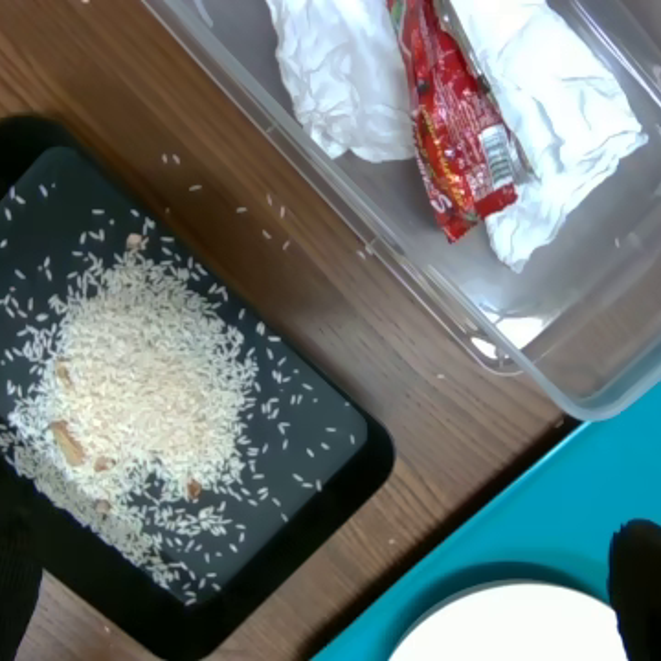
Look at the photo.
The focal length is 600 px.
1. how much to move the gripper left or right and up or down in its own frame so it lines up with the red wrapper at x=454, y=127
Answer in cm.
6.6 centimetres to the right and 3.1 centimetres up
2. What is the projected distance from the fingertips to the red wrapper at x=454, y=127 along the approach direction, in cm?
Approximately 25.6 centimetres
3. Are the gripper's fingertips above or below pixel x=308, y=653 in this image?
Above
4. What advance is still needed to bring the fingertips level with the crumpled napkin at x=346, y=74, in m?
Approximately 0.265 metres
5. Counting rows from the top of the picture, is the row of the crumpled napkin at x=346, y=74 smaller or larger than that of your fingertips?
Smaller
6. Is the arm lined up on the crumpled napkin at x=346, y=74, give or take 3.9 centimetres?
No
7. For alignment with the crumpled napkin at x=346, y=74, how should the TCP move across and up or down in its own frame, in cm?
0.9 centimetres to the right and 5.7 centimetres up
